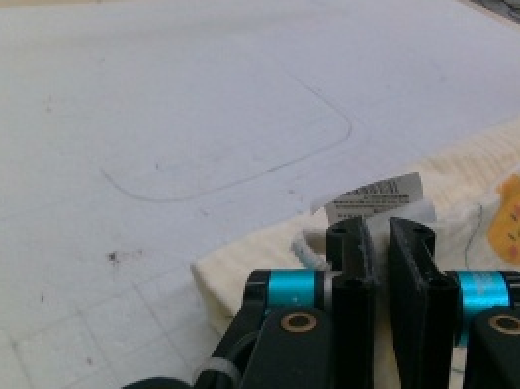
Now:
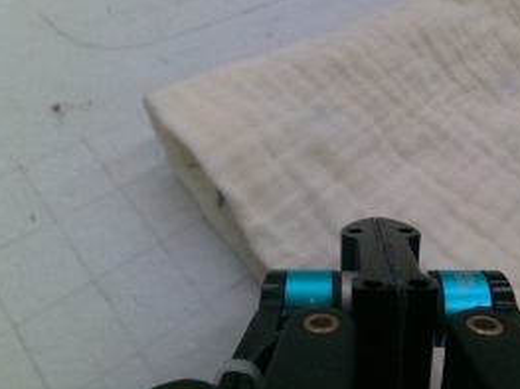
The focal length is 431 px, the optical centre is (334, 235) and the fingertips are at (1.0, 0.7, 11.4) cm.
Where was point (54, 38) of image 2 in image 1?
[112, 191]
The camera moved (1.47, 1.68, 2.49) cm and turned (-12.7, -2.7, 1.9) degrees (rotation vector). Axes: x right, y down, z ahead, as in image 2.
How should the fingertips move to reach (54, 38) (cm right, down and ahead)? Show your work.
Match in image 1: (112, 191)
Lens distortion: small
With the camera's turn undone = (112, 191) rotated by (12.7, 2.7, -1.9) degrees = (125, 100)
Disparity in x = 125 − 54 = 71 px
Pixels from centre = 125 − 334 = -209 px
Depth = (focal length × move right − pixels from centre × move ahead) / disparity = (431 × 1.47 − (-209) × 2.49) / 71 = (633.57 − (-520.41)) / 71 = 1153.98 / 71 = 16.3 cm
Right of the camera ≈ -10.8 cm
Down from the camera ≈ -7.5 cm
Offset = (right, down, depth) − fingertips = (-10.8, -7.5, 16.3) − (1.0, 0.7, 11.4) = (-11.8, -8.2, 4.9) cm
Between the fingers? no
